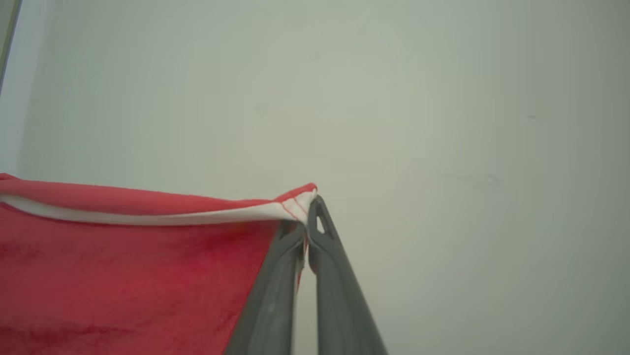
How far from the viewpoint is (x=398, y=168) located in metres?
0.42

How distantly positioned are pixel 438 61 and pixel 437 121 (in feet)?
0.34

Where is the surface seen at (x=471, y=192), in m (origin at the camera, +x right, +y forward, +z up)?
(0.258, 0.402, 0.006)

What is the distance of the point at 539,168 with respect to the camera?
1.269ft

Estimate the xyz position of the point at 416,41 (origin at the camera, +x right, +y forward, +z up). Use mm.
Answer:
(170, 411, 267)

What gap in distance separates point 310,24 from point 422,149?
30.2cm

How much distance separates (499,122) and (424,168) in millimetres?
141

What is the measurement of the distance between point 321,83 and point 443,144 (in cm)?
23.5

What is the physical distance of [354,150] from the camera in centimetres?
43.0

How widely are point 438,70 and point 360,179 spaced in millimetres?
228

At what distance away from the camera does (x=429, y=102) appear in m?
0.41

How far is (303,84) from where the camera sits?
0.43 meters

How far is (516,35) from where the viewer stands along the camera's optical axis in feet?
1.29

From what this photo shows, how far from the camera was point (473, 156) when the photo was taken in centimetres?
40.0

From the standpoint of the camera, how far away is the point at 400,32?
1.361ft

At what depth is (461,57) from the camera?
40.2 centimetres

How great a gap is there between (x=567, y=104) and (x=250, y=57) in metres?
0.55

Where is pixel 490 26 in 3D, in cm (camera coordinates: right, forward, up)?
(29.3, 39.6, 28.7)
